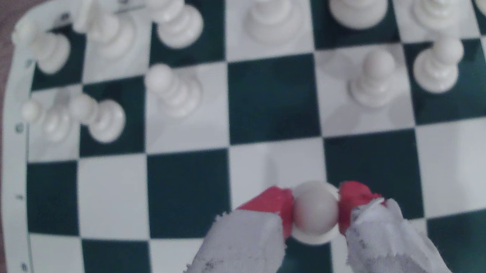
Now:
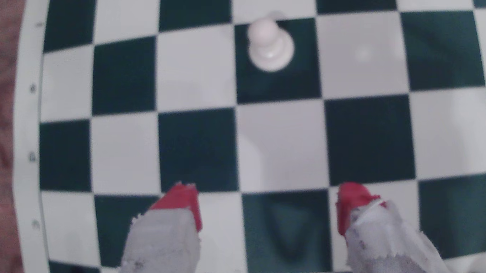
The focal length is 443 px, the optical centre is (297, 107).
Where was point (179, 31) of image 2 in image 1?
[176, 241]
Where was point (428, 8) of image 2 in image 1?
[460, 211]
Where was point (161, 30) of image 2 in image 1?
[155, 237]
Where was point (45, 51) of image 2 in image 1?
[32, 231]
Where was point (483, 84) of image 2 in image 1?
out of view
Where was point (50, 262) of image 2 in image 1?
out of view
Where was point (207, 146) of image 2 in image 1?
out of view
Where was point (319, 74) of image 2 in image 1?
out of view
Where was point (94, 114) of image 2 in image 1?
out of view
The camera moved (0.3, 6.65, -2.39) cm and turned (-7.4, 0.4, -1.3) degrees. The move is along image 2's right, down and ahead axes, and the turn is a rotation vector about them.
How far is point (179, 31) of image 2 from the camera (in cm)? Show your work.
In image 1: (176, 241)
Lens distortion: too large to triangulate
Depth ≈ 19.3 cm
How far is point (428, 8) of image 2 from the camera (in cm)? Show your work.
In image 1: (460, 211)
Lens distortion: too large to triangulate
Depth ≈ 18.6 cm
